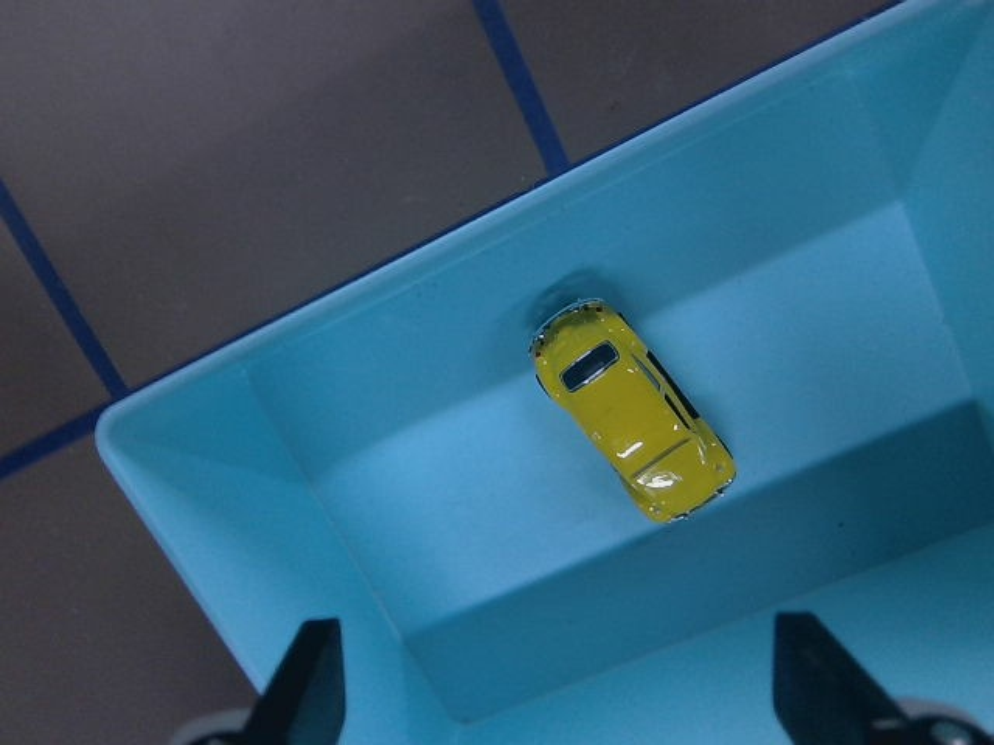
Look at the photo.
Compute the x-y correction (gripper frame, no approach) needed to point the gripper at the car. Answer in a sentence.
Move 1.1 in to the right and 1.8 in up to align with the car.
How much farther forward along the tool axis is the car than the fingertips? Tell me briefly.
5.6 in.
